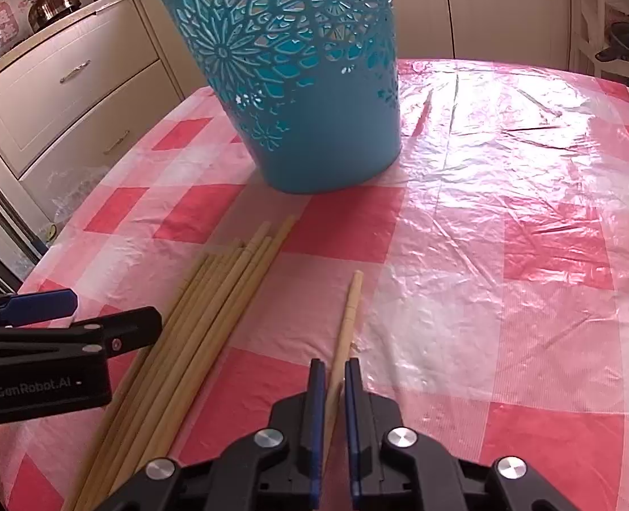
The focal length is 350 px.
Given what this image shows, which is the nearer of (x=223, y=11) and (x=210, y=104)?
(x=223, y=11)

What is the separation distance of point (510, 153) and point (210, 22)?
18.4 centimetres

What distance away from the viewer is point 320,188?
20.4 cm

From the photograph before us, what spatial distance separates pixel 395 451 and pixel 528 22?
1119 mm

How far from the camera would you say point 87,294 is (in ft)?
0.683

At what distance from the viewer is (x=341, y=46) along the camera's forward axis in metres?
0.139

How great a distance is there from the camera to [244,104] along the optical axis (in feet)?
0.549

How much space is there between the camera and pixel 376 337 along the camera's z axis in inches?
5.28

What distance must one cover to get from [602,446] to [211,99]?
45.4cm

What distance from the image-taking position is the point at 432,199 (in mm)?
178

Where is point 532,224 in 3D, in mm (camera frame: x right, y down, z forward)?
(107, -17, 148)

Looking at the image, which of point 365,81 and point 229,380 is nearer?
point 229,380

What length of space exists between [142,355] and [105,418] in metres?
0.039

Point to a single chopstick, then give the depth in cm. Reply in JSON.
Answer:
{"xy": [346, 320], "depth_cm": 14.2}

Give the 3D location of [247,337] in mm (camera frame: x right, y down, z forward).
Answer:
(-30, 36, 151)

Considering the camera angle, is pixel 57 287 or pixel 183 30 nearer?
pixel 183 30

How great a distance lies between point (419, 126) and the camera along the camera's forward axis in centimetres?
23.0

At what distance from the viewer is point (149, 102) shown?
1205mm
